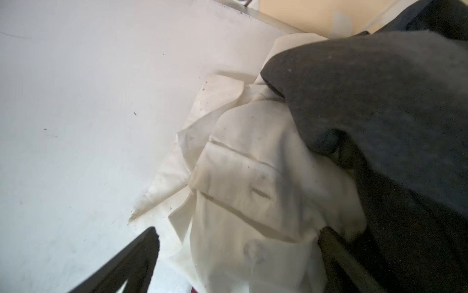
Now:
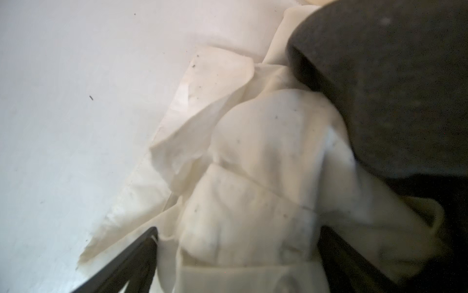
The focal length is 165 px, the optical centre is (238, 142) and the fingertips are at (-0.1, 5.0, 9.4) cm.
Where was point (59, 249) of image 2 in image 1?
[115, 216]
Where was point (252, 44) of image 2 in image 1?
[249, 68]
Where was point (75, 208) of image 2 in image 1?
[125, 188]
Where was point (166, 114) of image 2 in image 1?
[184, 123]
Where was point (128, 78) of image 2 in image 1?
[159, 100]
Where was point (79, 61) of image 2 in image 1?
[127, 89]
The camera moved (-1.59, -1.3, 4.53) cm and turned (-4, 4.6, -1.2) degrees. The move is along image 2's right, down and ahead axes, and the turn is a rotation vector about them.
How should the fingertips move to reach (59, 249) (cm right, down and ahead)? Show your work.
Same point in image 1: (115, 216)
Lens distortion: small
Without the rotation = (115, 216) rotated by (4, -4.6, 1.2) degrees = (96, 204)
Disparity in y = 204 - 249 = -45 px
Pixels from centre = 204 - 142 = 62 px
Depth = (focal length × move down - pixels from centre × move ahead) / disparity = (165 × (-1.3) - 62 × 4.53) / (-45) = (-214.5 - 280.86) / (-45) = -495.36 / (-45) = 11.0 cm
Right of the camera ≈ -12.0 cm
Down from the camera ≈ 6.7 cm
Offset = (right, down, depth) - fingertips = (-12.0, 6.7, 11.0) - (-0.1, 5.0, 9.4) = (-11.9, 1.7, 1.6) cm
Between the fingers? no
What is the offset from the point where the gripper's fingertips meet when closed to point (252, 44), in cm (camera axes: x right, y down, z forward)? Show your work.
Same point in image 1: (249, 68)
Lens distortion: small
Without the rotation = (249, 68) rotated by (4, -4.6, 1.2) degrees = (238, 54)
Disparity in x = 238 - 252 = -14 px
Pixels from centre = 238 - 238 = 0 px
Depth = (focal length × move right - pixels from centre × move ahead) / disparity = (165 × (-1.59) - 0 × 4.53) / (-14) = (-262.35 - 0) / (-14) = -262.35 / (-14) = 18.7 cm
Right of the camera ≈ 1.6 cm
Down from the camera ≈ -10.4 cm
Offset = (right, down, depth) - fingertips = (1.6, -10.4, 18.7) - (-0.1, 5.0, 9.4) = (1.7, -15.4, 9.3) cm
Between the fingers? no
